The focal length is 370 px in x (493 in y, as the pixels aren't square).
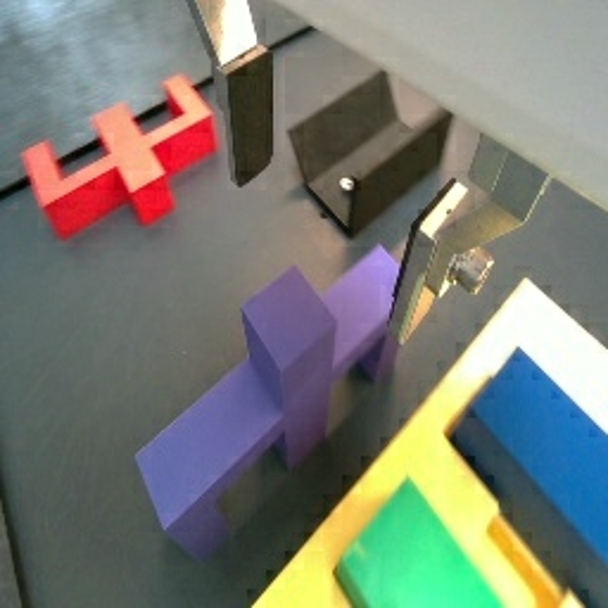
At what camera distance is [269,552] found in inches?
8.27

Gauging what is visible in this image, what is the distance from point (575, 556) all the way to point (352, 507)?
3.44 inches

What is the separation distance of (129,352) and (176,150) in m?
0.154

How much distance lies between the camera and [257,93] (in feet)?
0.443

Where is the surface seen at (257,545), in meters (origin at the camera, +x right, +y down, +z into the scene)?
(-0.022, 0.103, 0.212)

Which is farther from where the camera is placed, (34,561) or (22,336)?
(22,336)

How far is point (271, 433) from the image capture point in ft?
0.582

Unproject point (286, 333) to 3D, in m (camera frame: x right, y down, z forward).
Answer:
(-0.004, 0.008, 0.156)

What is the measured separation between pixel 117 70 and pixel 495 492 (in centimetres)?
42.2

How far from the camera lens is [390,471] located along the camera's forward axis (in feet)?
0.575

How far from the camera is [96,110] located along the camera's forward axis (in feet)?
1.213

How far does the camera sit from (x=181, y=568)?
20.7 cm

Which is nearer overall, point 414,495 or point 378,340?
point 414,495

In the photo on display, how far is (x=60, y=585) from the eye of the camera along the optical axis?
0.671ft

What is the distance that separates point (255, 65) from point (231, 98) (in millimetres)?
12

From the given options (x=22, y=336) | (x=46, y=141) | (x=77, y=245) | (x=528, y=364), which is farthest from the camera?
(x=46, y=141)

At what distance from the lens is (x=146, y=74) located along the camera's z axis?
1.271ft

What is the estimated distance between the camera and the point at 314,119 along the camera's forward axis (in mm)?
331

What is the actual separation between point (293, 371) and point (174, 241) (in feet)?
0.660

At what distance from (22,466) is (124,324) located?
92 mm

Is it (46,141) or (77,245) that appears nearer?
(77,245)

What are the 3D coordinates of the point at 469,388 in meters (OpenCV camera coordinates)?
(0.090, 0.032, 0.193)

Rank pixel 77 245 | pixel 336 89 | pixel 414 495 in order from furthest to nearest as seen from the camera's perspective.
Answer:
1. pixel 336 89
2. pixel 77 245
3. pixel 414 495
